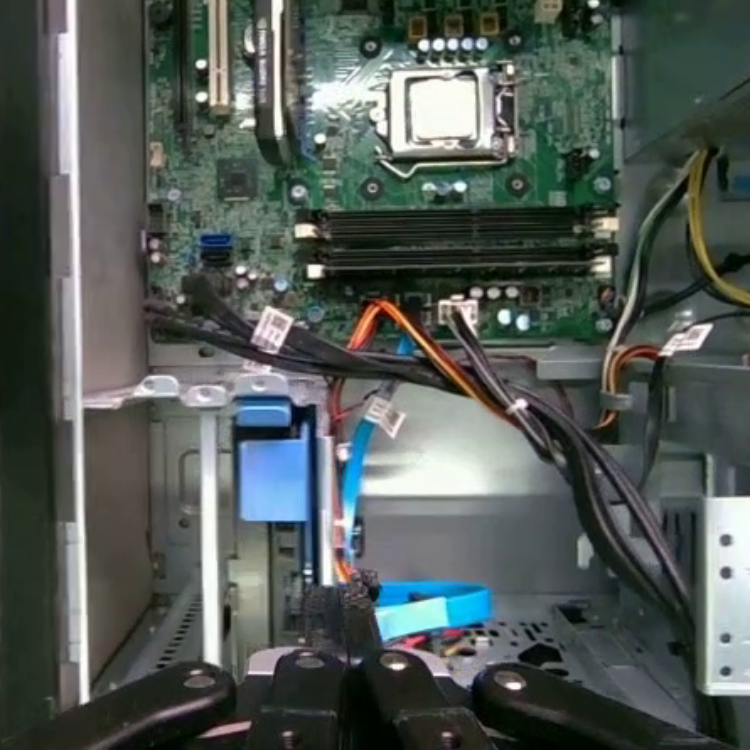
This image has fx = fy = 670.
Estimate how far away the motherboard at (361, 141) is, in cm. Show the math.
Actual span: about 24.2 cm
Edges: (149, 141), (612, 141)
Span in pixels = 612 - 149 = 463 px
Depth = focal length * actual span / span in pixels = 670 * 24.2 / 463 = 35.0 cm
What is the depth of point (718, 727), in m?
0.221
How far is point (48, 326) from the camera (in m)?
0.201
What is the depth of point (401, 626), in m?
0.177
